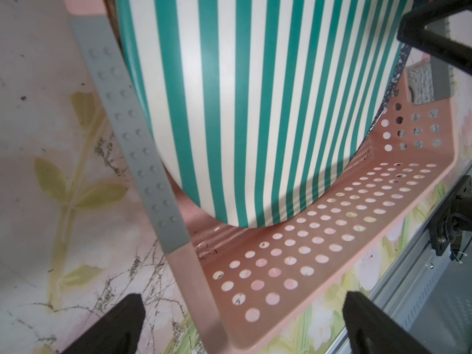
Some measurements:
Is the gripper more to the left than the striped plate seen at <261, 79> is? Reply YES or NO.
YES
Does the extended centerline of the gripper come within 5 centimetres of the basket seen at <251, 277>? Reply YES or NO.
YES
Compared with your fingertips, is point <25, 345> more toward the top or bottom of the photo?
bottom
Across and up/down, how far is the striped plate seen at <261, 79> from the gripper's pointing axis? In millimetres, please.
right by 10, then up by 83
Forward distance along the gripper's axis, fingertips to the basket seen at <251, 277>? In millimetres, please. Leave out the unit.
39
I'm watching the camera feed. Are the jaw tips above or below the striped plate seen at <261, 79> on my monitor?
below
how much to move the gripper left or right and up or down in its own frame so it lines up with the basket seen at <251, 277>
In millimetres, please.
right by 5, then down by 28
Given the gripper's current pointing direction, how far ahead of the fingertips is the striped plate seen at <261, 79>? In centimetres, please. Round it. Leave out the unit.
8
